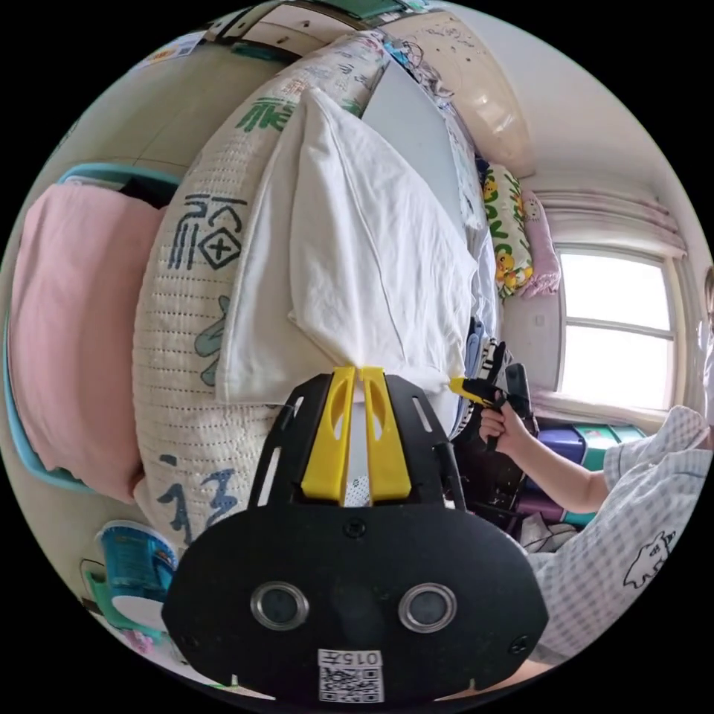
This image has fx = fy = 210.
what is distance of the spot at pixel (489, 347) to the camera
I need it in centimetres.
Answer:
66.8 centimetres.
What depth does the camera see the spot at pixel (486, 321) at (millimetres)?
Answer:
770 millimetres.
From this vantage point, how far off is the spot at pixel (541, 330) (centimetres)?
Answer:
153.3 centimetres.
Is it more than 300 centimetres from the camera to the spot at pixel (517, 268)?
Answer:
No.
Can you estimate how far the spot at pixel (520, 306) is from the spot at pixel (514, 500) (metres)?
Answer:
1.713 metres.
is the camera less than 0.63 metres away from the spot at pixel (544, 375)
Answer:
No.
